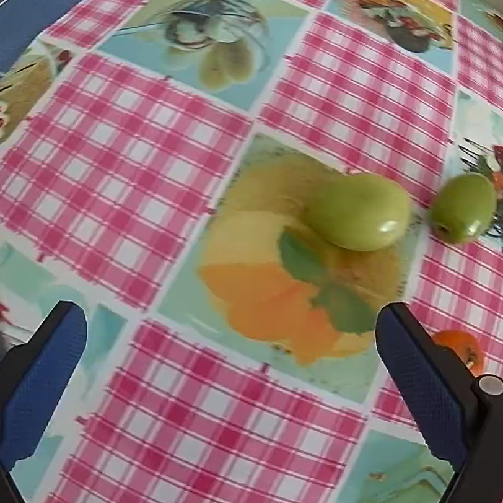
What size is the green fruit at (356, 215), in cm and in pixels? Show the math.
Actual size: about 3.9 cm
Endpoints: (341, 247), (377, 175)
Size in the image = sqrt((377 - 341)^2 + (247 - 175)^2) = 80 px
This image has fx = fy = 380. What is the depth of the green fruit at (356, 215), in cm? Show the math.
Distance from the camera = focal length * actual size / size in the image = 380 * 3.9 / 80 = 18.5 cm
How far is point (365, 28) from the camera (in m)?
0.268
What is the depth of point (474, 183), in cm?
18.5
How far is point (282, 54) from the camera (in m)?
0.247
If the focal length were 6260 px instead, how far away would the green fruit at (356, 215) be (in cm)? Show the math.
Distance from the camera = focal length * actual size / size in the image = 6260 * 3.9 / 80 = 305.2 cm
